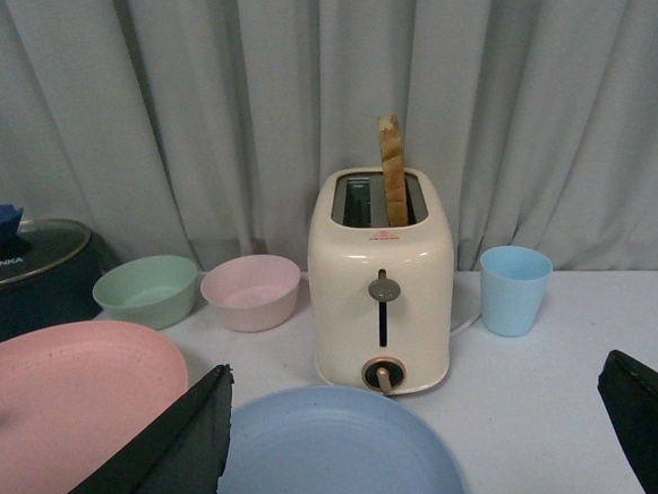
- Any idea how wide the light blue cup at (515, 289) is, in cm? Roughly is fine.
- 7 centimetres.
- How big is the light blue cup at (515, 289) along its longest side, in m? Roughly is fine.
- 0.10 metres.
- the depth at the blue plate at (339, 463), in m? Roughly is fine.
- 0.37 metres.
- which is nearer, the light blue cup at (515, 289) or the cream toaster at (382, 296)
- The cream toaster.
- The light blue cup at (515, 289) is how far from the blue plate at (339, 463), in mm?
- 244 millimetres.
